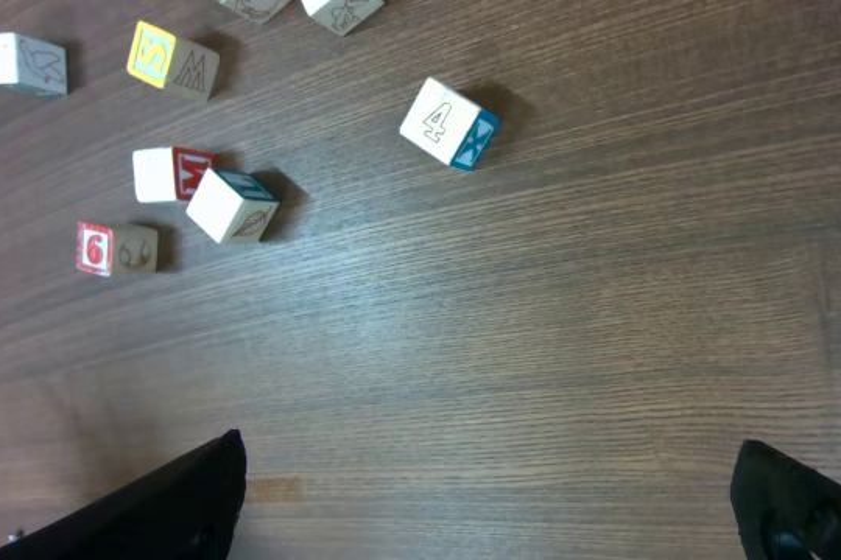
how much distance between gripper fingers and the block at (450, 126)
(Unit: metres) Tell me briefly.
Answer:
Distance from the fingertips to the block at (450, 126): 0.171 meters.
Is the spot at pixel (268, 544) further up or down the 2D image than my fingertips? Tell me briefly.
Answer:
The spot at pixel (268, 544) is further down in the 2D image.
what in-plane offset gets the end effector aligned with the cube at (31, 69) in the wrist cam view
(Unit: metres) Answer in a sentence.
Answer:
Pointing the fingers straight at the cube at (31, 69) calls for a shift of 0.293 meters left and 0.060 meters up.
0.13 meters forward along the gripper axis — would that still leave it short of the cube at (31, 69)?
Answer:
yes
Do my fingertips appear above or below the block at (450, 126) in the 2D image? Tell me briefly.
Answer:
The fingertips appear below the block at (450, 126) in the 2D image.
